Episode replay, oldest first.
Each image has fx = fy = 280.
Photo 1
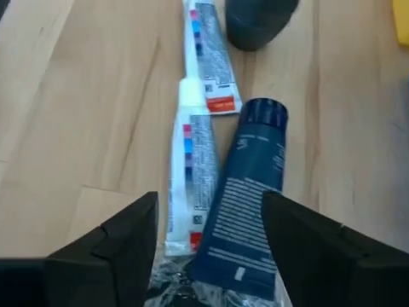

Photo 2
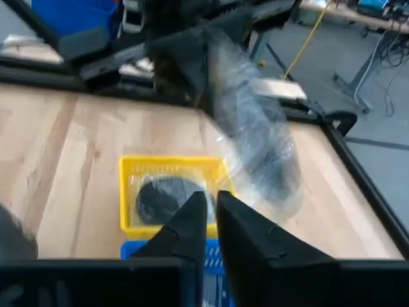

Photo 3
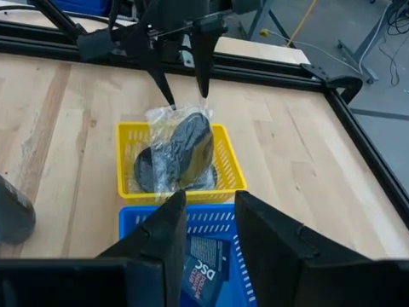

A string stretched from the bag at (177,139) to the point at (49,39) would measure 37.6 cm.
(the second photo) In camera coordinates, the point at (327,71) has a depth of 329.8 cm.
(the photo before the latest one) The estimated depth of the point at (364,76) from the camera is 276.9 cm.
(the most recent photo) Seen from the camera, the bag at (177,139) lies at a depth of 30.1 cm.
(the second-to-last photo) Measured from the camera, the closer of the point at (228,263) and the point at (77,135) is the point at (228,263).
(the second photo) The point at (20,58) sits 50.7 cm from the camera.
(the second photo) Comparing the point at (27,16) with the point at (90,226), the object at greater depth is the point at (27,16).
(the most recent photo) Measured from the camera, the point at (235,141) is 46.9 cm away.
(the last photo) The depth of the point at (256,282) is 8.5 cm.
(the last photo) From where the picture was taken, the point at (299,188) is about 44.2 cm away.
